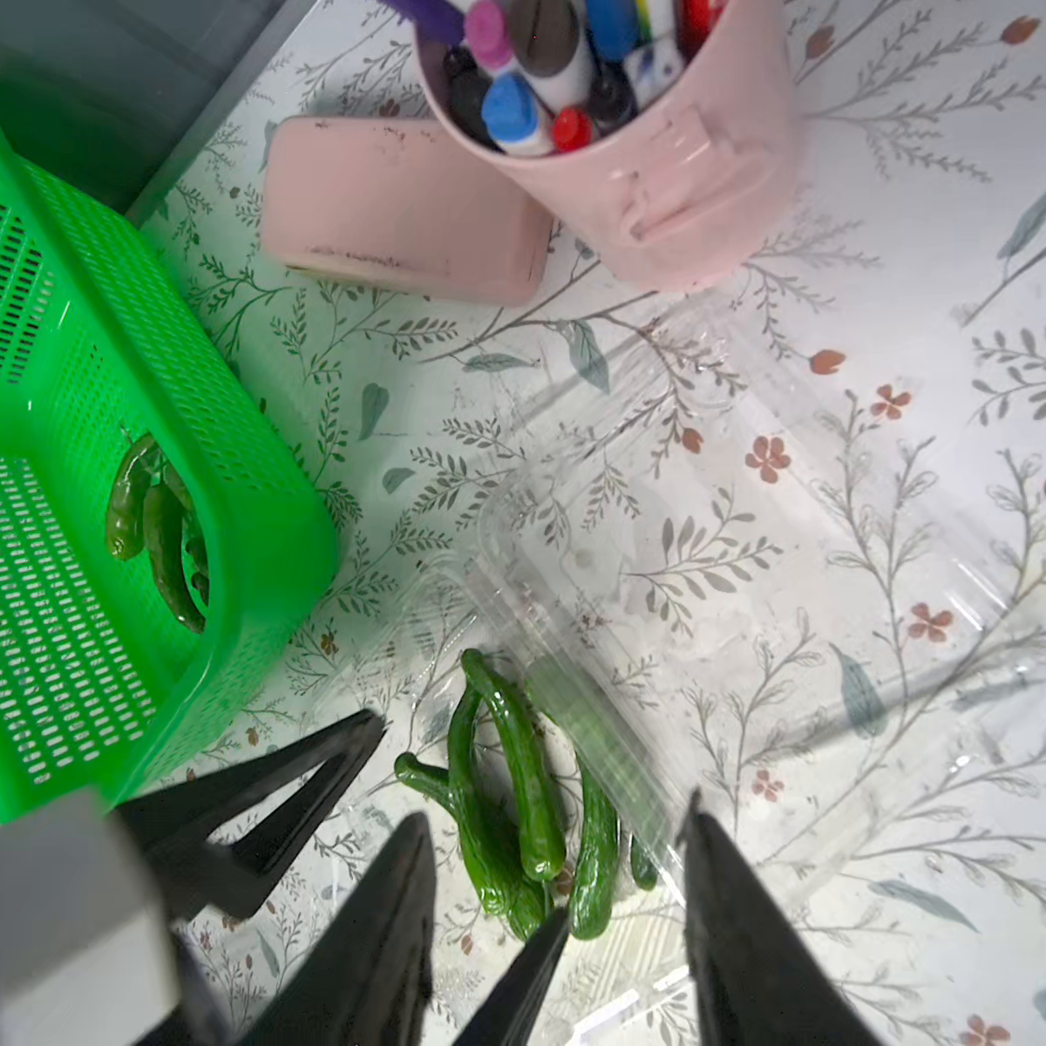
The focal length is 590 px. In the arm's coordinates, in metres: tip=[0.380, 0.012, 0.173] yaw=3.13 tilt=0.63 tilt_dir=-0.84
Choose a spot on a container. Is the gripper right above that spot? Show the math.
Container: at (674, 193)
Spot straight below the gripper: (743, 639)
Offset right in the image ≈ -0.007 m
Offset up in the image ≈ 0.134 m
Image right, in the arm's axes = (cos(yaw), sin(yaw)) = (cos(3.13), sin(3.13)) = (-1.000, 0.012)
Image up, in the arm's axes = (-sin(yaw), cos(yaw)) = (-0.012, -1.000)
Move = offset right · image right + offset up · image up = -0.007 · (-1.000, 0.012) + 0.134 · (-0.012, -1.000) = (0.005, -0.134) m
New position = tip + move = (0.380, 0.012) + (0.005, -0.134) = (0.385, -0.122) m
Distance to move = √(0.005² + (-0.134)²) = 0.134 m
Lined up (within 0.02 m)? 0.134 ≥ 0.02, so no
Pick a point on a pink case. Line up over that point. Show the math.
Pink case: at (390, 212)
Spot straight below the gripper: (743, 639)
Offset right in the image ≈ -0.157 m
Offset up in the image ≈ 0.178 m
Image right, in the arm's axes = (cos(yaw), sin(yaw)) = (cos(3.13), sin(3.13)) = (-1.000, 0.012)
Image up, in the arm's axes = (-sin(yaw), cos(yaw)) = (-0.012, -1.000)
Move = offset right · image right + offset up · image up = -0.157 · (-1.000, 0.012) + 0.178 · (-0.012, -1.000) = (0.155, -0.180) m
New position = tip + move = (0.380, 0.012) + (0.155, -0.180) = (0.535, -0.168) m
Distance to move = √(0.155² + (-0.180)²) = 0.238 m
Lined up before the move (within 0.02 m)? 0.238 ≥ 0.02, so no
